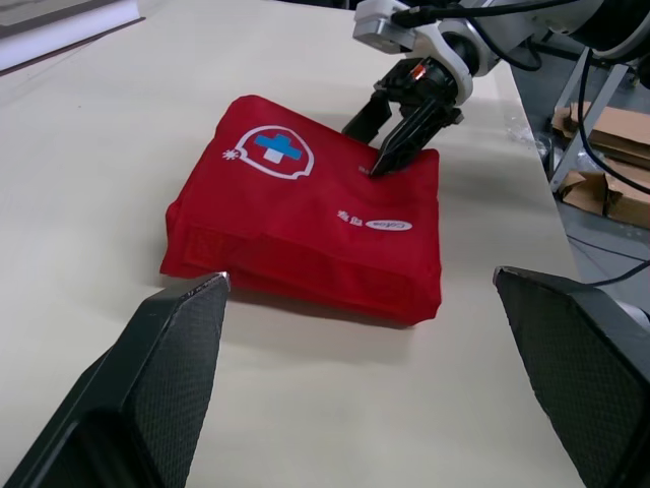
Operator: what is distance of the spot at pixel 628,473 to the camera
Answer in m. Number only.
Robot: 0.060
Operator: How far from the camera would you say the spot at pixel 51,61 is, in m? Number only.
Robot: 0.463
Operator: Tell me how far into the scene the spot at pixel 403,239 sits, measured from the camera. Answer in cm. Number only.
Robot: 24.5
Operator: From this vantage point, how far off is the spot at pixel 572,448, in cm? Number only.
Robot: 7.3
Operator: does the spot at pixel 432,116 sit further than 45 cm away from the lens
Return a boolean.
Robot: false
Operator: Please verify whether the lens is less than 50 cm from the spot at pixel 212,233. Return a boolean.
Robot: true
